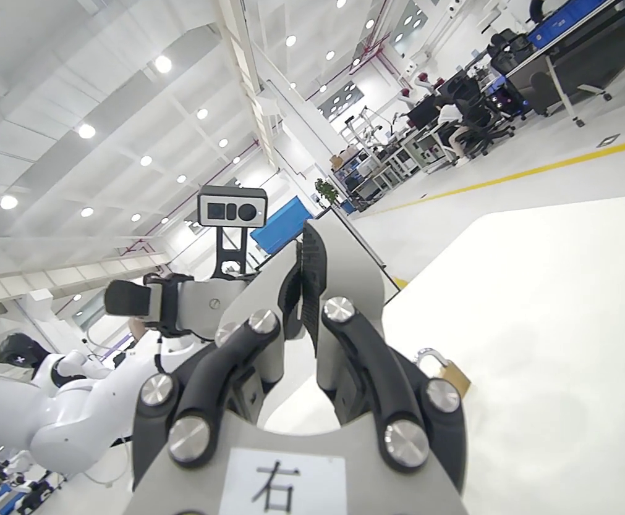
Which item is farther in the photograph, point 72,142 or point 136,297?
point 72,142

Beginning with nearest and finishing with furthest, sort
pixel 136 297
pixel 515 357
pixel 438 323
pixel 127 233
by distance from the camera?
pixel 136 297
pixel 515 357
pixel 438 323
pixel 127 233

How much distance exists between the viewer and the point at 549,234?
40.3 centimetres

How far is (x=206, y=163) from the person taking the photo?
5632mm

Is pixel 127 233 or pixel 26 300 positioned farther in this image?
pixel 127 233

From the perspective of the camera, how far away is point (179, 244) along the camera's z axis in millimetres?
5873

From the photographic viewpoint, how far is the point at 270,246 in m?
2.081

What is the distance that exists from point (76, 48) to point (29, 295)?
4.035m

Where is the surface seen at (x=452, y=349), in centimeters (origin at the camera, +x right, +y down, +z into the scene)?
(16.5, 10.8, 36.9)

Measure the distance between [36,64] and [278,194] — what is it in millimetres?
4386

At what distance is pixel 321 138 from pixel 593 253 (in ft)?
17.678

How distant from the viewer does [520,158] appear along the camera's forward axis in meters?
2.846

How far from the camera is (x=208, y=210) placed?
0.269 m

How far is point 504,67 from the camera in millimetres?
3376

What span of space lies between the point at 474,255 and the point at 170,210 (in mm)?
6395

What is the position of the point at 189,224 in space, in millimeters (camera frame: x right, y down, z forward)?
(-2520, -704, 5837)

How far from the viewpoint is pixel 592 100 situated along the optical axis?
2585mm

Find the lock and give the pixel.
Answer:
[451, 374]
